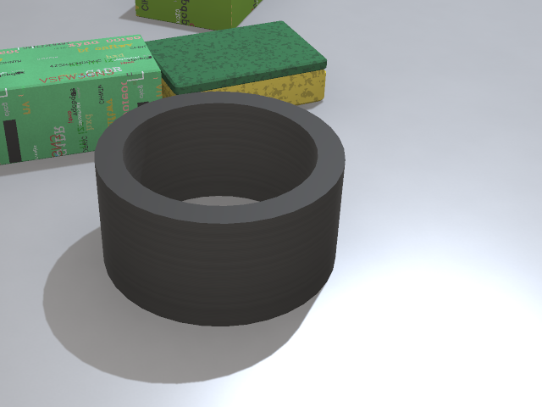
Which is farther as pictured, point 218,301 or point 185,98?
point 185,98

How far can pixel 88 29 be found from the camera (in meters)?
0.541

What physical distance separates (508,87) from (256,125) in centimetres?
19.2

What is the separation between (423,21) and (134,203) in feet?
1.069

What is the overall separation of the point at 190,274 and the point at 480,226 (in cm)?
14.2

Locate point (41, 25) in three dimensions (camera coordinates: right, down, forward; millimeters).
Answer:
(-144, -112, 544)

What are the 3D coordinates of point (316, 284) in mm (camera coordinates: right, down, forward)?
(18, 32, 339)

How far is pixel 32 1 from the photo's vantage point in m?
0.574

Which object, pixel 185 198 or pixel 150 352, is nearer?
pixel 150 352

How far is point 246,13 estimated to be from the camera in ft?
1.849

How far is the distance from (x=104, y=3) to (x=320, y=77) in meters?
0.188

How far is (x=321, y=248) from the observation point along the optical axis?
13.02 inches

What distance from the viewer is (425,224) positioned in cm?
38.4

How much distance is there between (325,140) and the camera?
0.347 meters

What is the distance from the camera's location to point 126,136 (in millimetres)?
343

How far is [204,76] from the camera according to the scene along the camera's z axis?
43.8 cm

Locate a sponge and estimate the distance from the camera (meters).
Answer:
(242, 63), 0.452 meters

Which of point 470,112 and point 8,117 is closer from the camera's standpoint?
point 8,117
